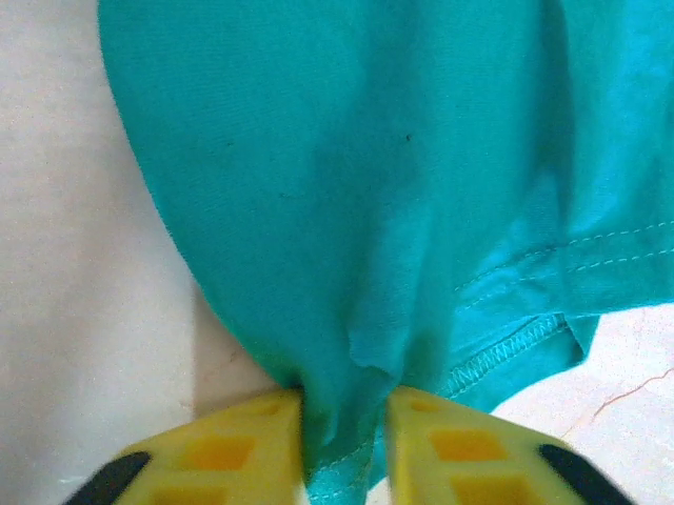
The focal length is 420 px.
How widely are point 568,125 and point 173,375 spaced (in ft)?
0.354

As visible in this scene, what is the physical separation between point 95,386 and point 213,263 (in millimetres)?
30

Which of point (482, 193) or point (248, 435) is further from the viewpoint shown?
point (482, 193)

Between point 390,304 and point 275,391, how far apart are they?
1.20 inches

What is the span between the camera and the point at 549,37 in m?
0.098

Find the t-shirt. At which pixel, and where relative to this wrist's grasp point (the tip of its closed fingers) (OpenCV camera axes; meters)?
(369,189), offset (0.005, -0.048, -0.007)

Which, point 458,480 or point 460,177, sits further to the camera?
point 460,177

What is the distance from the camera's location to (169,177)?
7.6 centimetres

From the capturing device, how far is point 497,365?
0.110 metres

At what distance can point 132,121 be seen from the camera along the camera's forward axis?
0.239 ft

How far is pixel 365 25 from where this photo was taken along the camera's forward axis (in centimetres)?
8.2

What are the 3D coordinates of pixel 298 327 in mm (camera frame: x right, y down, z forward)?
(-8, 16, 86)

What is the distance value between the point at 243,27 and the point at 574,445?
14.7cm

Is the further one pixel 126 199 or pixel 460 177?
pixel 460 177

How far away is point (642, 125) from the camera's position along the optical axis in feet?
0.373

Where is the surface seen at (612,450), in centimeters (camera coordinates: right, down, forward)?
(9.2, 6.7, 13.7)

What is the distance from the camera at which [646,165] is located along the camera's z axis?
4.57 inches

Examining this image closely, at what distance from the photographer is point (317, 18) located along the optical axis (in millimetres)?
78
